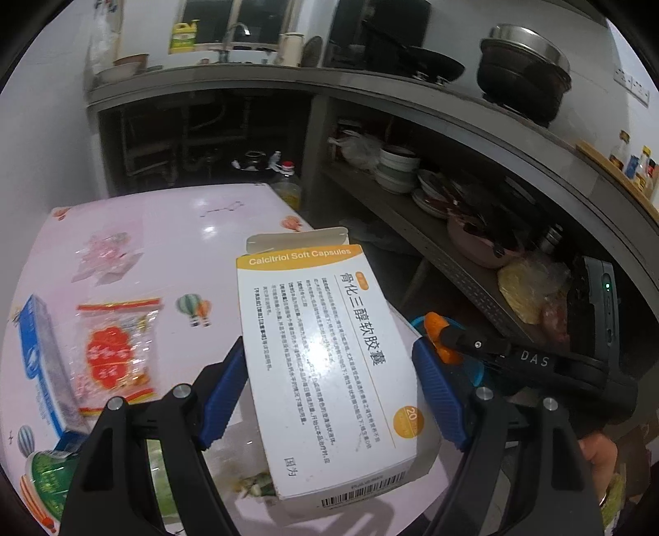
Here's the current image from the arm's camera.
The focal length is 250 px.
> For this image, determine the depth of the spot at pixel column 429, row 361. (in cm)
9.5 centimetres
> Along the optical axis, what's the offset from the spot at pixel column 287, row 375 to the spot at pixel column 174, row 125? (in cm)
92.3 centimetres
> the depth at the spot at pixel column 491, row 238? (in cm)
56.0 centimetres
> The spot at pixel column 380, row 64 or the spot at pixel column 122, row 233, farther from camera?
the spot at pixel column 380, row 64
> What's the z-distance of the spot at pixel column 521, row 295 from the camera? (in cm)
51.8 centimetres
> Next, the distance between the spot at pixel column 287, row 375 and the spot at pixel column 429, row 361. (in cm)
5.8 centimetres
